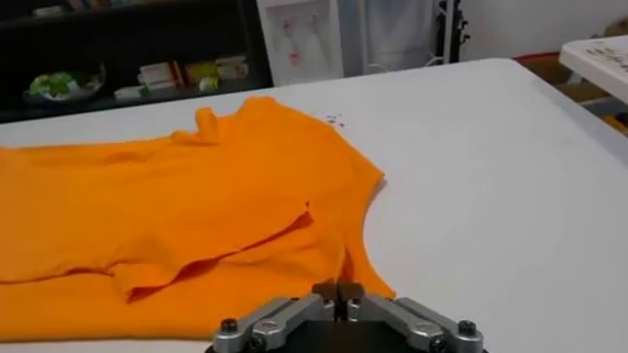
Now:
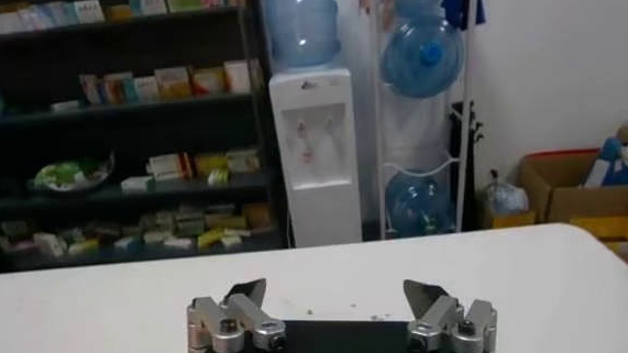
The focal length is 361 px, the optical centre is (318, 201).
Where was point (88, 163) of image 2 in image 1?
[79, 74]
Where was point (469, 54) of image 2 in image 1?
out of view
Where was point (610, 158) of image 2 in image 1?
hidden
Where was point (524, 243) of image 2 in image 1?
[460, 70]
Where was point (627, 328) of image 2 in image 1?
[518, 106]
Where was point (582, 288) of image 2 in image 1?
[495, 90]
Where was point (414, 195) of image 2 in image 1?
hidden
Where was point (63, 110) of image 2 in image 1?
[45, 15]
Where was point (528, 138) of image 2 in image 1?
[515, 39]
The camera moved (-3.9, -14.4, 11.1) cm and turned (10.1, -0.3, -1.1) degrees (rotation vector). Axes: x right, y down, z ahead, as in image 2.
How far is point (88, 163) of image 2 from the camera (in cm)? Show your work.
Same point in image 1: (79, 74)
Lens distortion: small
With the camera's turn undone = (79, 74) rotated by (-10.1, 0.3, 1.1) degrees = (94, 138)
Disparity in y = 138 - 163 = -25 px
Pixels from centre = 138 - 201 = -63 px
Depth = (focal length × move down - pixels from centre × move ahead) / disparity = (361 × (-14.4) - (-63) × 11.1) / (-25) = (-5198.4 - (-699.3)) / (-25) = -4499.1 / (-25) = 180.0 cm
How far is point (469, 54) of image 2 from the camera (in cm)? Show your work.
Same point in image 1: out of view, so can't triangulate
Depth by eye ≈ 124.4 cm
